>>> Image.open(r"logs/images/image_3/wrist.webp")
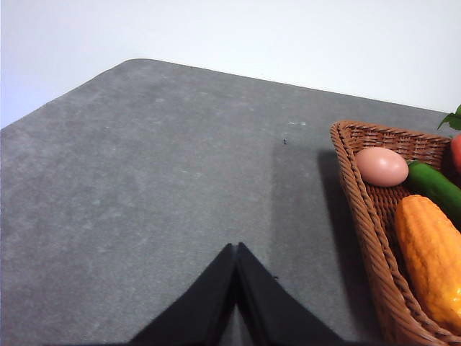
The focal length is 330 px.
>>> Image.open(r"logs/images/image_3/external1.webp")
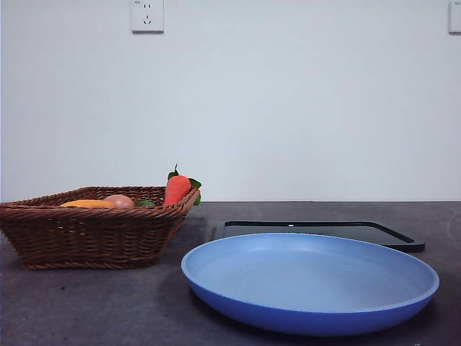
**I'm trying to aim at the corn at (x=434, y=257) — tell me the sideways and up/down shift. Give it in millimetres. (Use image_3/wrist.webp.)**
Right: 146 millimetres; down: 72 millimetres

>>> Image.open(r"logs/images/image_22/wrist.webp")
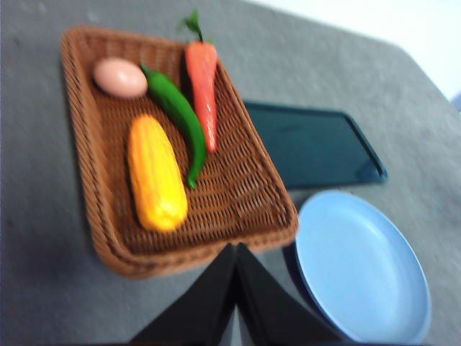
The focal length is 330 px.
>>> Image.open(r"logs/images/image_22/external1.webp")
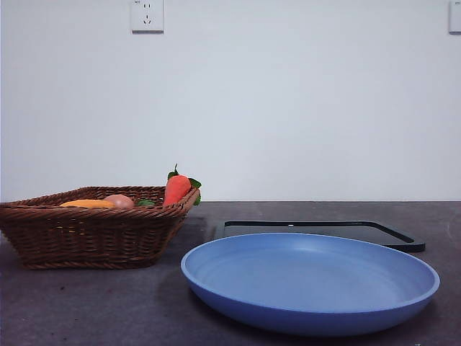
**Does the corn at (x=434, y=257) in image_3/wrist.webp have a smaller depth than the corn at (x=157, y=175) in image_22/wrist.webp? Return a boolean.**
True

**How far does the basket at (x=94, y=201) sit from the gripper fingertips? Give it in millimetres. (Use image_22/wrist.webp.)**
Approx. 184 millimetres

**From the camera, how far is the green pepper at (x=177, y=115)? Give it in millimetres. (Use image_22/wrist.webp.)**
Approx. 411 millimetres

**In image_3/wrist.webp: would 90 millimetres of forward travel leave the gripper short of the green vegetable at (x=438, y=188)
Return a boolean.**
True

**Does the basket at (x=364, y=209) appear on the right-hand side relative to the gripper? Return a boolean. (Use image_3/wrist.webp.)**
True

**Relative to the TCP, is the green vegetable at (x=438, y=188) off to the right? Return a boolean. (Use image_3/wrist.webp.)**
True

